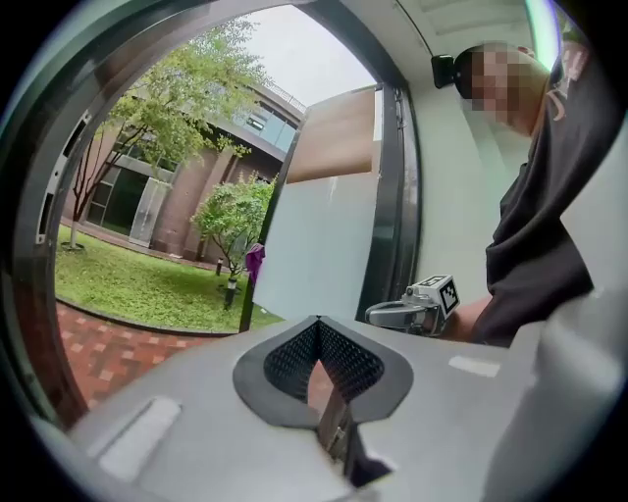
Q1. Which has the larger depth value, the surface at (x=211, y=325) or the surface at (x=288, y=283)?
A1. surface at (x=211, y=325)

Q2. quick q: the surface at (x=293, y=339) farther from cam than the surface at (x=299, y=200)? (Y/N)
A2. N

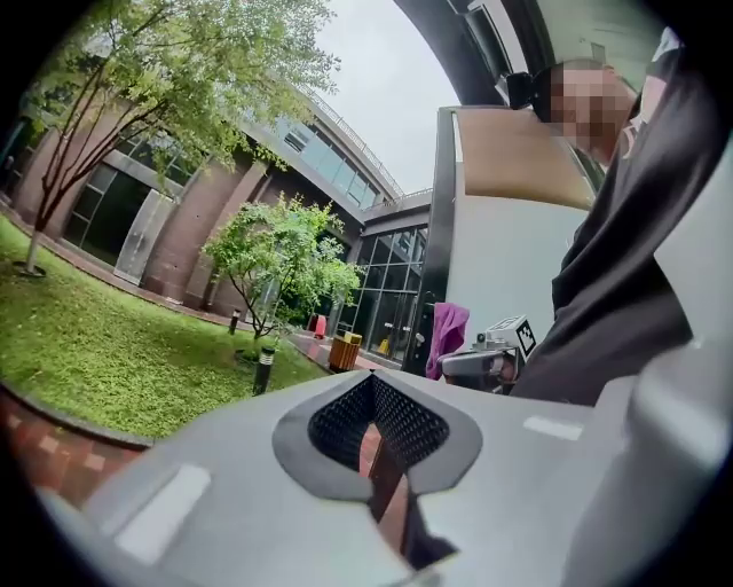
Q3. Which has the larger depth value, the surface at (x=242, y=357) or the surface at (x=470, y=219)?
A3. surface at (x=242, y=357)

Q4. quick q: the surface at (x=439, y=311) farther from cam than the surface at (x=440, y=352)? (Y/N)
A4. Y

